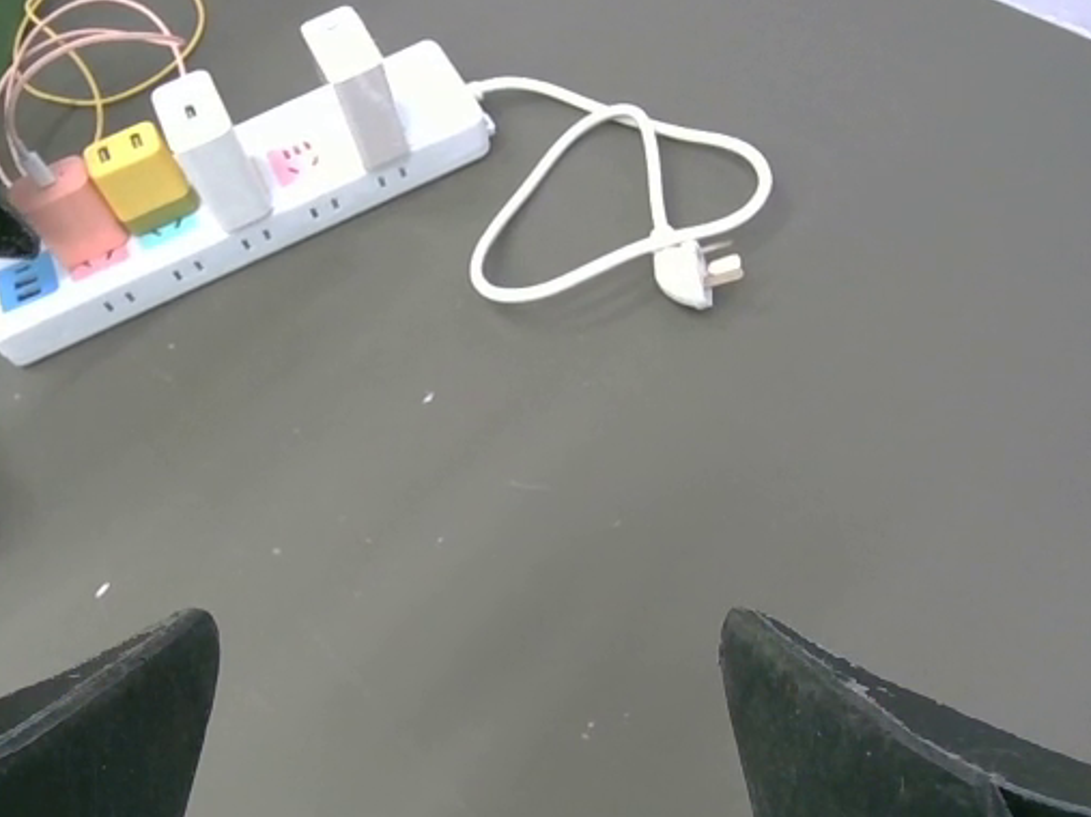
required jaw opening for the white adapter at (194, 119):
1.2 inches
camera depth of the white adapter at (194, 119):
16.3 inches
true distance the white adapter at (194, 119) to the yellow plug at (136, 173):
1.7 inches
